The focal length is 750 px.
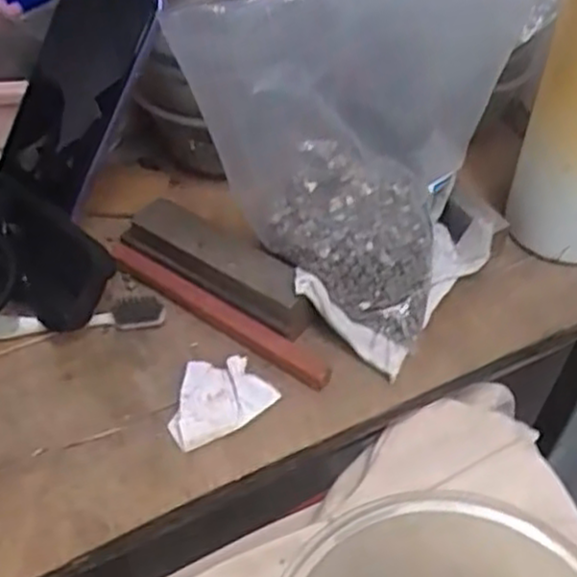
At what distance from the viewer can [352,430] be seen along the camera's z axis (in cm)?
37.6

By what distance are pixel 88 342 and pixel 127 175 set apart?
139 millimetres

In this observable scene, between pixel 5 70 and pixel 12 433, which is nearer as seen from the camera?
pixel 12 433

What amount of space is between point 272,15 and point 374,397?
187 millimetres

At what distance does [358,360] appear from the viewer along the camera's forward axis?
393 mm

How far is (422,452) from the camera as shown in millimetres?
388

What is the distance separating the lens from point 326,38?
0.351 metres

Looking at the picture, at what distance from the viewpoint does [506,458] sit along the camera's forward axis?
15.36 inches

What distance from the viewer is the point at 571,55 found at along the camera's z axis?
1.181 ft

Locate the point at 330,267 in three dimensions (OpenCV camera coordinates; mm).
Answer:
(22, -11, 383)

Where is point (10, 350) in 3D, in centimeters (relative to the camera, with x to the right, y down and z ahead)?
(-14.7, 3.3, 40.2)

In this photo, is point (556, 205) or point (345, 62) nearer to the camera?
point (345, 62)

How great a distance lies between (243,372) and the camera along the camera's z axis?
0.384m

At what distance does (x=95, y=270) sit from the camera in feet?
1.277

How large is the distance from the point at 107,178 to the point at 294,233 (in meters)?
0.159

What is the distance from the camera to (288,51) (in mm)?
351

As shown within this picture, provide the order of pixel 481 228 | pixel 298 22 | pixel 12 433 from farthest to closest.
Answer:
pixel 481 228 > pixel 12 433 > pixel 298 22

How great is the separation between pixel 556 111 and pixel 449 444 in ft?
0.597

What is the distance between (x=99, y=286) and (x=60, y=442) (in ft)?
0.269

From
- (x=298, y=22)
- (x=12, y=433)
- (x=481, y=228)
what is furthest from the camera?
(x=481, y=228)

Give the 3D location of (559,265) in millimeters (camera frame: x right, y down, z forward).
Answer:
(161, -14, 440)

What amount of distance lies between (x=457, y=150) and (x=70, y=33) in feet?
0.812
